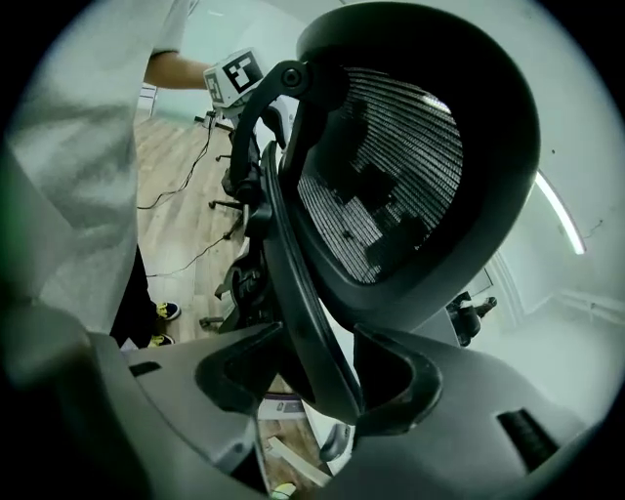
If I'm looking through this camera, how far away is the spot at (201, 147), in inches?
Depth: 60.6 inches.
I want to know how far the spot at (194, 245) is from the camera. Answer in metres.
I'd say 0.957 metres.
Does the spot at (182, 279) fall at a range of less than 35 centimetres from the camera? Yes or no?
no
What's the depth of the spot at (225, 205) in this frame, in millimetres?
The spot at (225, 205) sits about 1237 millimetres away.
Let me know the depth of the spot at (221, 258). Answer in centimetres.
Roughly 106.5 centimetres from the viewpoint.
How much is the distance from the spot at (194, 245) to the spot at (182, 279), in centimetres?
They're about 29.0 centimetres apart.
